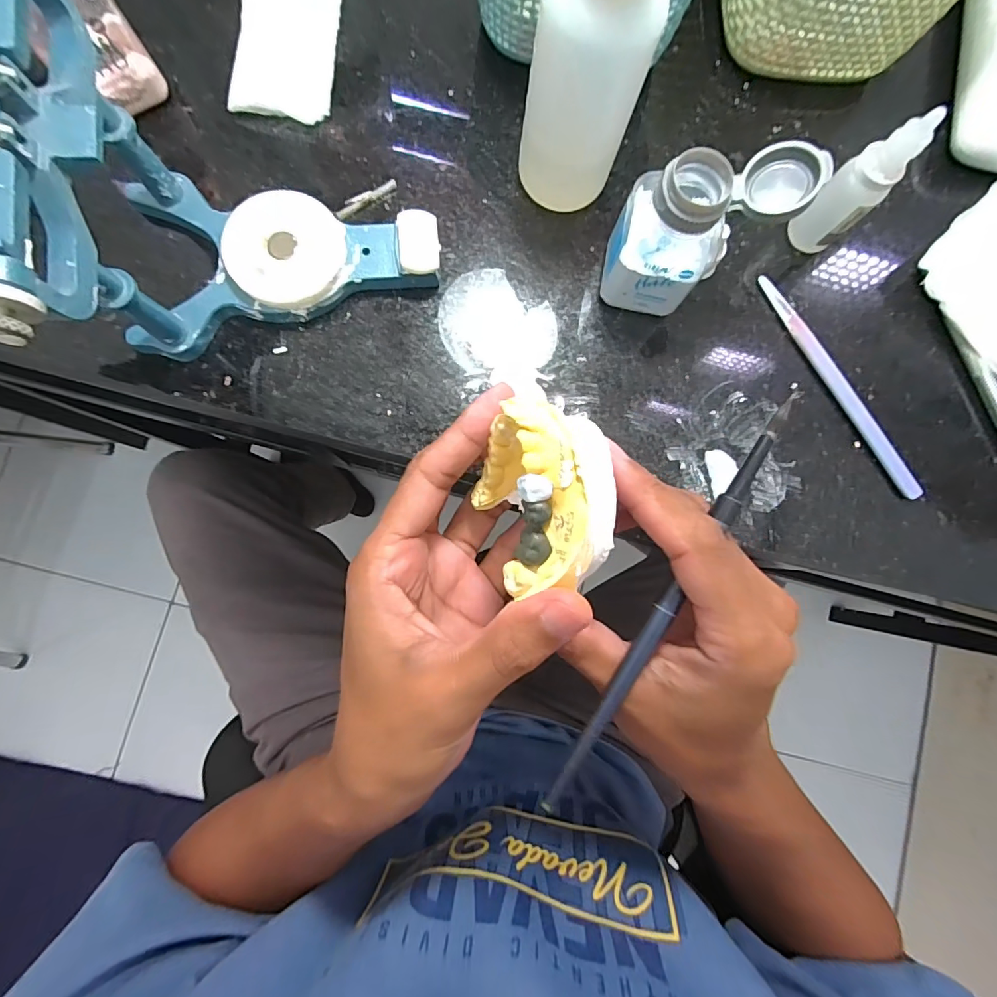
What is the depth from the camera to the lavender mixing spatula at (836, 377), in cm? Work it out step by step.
Opposite edges: (760, 275), (917, 499)
Physical size parallel to the image plane ≈ 14.6 cm
Apparent size = √((917 - 760)² + (499 - 275)²) = 274 px
Focal length ≈ 470 px
Depth = focal length × physical size / apparent size = 470 × 14.6 / 274 = 25.0 cm
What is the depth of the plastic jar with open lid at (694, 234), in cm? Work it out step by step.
Opposite edges: (602, 301), (806, 141)
Physical size parallel to the image plane ≈ 11.9 cm
Apparent size = √((806 - 602)² + (301 - 141)²) = 259 px
Depth = focal length × physical size / apparent size = 470 × 11.9 / 259 = 21.6 cm
